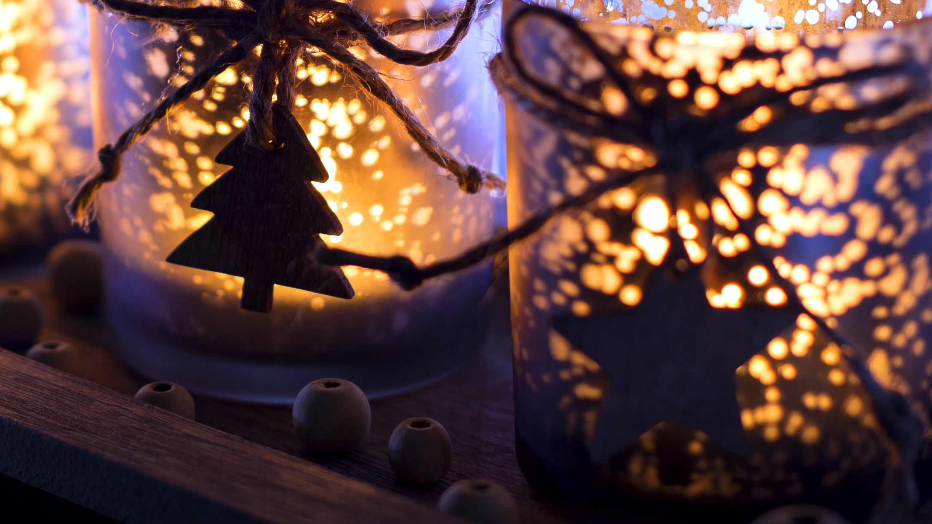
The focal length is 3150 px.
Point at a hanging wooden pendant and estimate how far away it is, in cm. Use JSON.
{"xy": [267, 219], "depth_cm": 52.3}
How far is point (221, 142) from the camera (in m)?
0.53
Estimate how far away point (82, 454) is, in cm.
49.8
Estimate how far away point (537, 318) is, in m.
0.49
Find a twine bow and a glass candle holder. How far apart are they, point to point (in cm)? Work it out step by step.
Twine bow: pixel (285, 41), depth ≈ 51.4 cm
Glass candle holder: pixel (734, 219), depth ≈ 46.8 cm
Gap across the image ≈ 7.1 cm
Depth gap = 51.4 - 46.8 = 4.6 cm
Straight-line distance = sqrt(gap across the image^2 + depth gap^2) = sqrt(7.1^2 + 4.6^2) = 8.5 cm
